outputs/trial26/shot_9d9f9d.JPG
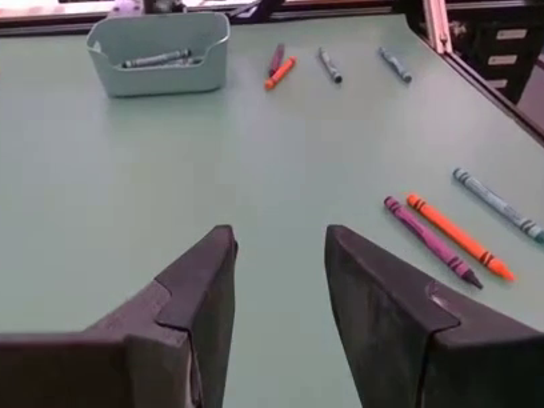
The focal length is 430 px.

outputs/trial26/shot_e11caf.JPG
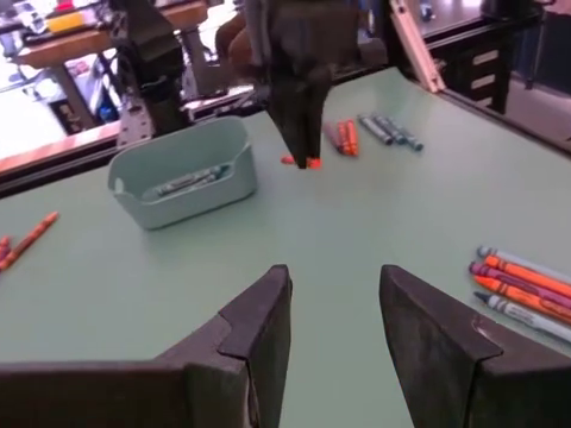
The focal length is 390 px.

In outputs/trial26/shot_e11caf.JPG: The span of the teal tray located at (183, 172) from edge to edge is 145 mm.
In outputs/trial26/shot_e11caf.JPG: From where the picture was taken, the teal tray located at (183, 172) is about 485 mm away.
